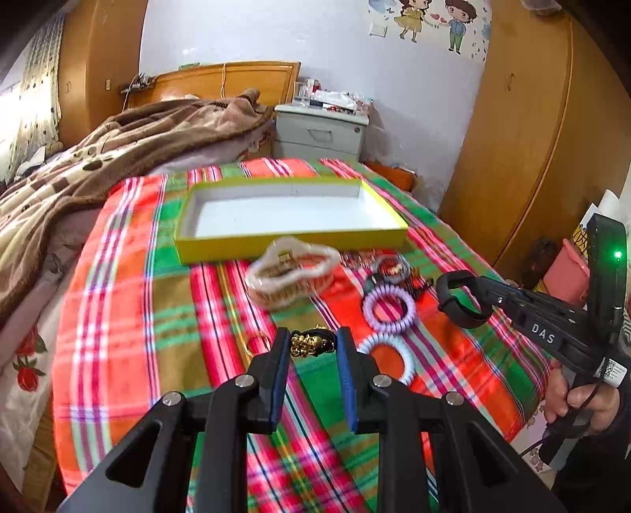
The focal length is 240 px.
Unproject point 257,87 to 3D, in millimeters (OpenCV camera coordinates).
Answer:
(-319, -1076, 1089)

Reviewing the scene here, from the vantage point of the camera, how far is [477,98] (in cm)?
88.6

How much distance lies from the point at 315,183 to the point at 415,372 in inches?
12.27

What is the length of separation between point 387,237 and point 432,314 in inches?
4.42

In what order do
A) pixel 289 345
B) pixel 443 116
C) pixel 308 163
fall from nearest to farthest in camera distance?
1. pixel 289 345
2. pixel 308 163
3. pixel 443 116

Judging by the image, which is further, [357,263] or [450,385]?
[357,263]

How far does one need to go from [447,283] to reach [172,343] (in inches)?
9.07

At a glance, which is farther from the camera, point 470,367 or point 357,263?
point 357,263

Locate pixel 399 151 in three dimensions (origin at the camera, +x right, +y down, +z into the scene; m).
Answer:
(0.532, -0.730, 1.277)

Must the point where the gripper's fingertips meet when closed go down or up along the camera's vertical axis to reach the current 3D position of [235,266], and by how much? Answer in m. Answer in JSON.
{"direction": "up", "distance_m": 0.041}

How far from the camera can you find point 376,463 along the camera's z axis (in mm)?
127

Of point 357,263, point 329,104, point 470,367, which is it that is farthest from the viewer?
point 329,104

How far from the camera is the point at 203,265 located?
24.0cm

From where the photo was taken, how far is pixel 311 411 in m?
0.15

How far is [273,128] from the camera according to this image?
94.6 cm

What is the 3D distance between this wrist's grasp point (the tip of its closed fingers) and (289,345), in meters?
0.03

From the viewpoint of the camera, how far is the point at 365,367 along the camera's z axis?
8.4 centimetres

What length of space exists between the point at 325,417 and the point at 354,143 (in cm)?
101.6

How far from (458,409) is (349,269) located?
220mm

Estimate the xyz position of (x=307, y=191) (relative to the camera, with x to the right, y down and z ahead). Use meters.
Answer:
(-0.007, -0.130, 0.379)

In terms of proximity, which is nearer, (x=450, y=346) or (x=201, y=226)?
(x=450, y=346)

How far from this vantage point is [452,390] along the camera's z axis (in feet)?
0.56

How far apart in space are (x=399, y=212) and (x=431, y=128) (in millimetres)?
1194

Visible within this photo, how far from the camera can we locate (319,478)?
11.7 cm

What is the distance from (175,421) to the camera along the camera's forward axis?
52 mm

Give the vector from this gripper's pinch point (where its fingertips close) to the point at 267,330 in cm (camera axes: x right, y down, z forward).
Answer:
(-3.7, 1.5, 6.8)

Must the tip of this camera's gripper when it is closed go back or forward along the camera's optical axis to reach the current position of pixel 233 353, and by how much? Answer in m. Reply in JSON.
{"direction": "forward", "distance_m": 0.048}
